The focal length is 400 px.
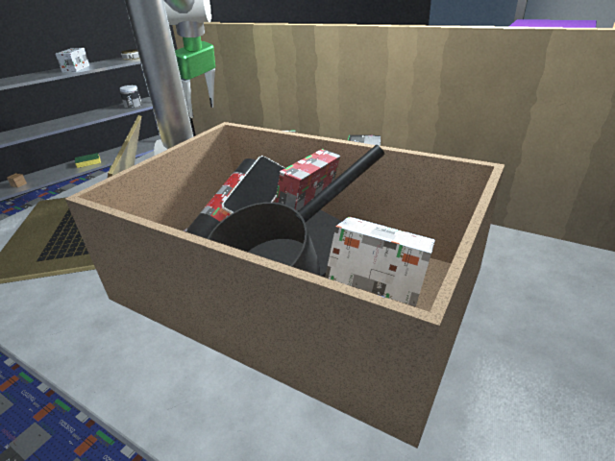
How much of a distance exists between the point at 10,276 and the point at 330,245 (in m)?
0.665

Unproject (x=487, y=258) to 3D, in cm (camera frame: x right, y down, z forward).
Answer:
(36.3, 5.7, 81.3)

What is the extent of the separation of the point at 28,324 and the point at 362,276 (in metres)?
0.614

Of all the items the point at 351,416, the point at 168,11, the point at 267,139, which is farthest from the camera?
the point at 168,11

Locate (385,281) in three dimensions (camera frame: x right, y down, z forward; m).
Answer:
(0.107, 0.070, 0.549)

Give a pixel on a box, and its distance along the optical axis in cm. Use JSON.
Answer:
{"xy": [307, 179], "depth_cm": 66.9}

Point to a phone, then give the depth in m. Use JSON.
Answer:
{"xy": [255, 185], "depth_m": 0.758}

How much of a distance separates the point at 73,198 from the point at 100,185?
0.050 metres

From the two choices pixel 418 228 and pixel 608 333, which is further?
pixel 418 228

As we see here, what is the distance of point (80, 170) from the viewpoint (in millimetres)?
1924

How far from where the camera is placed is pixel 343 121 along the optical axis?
1.211 m

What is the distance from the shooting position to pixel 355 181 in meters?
0.820

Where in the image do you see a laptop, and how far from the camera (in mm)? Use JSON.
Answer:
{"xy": [56, 232], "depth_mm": 963}

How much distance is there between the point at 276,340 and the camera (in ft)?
1.792

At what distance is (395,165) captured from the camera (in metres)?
0.756

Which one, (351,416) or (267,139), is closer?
(351,416)

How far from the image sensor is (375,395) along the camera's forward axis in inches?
19.49

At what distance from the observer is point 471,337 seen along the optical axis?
649 millimetres

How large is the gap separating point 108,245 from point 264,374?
0.328 meters

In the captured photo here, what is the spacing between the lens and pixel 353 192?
2.741 feet
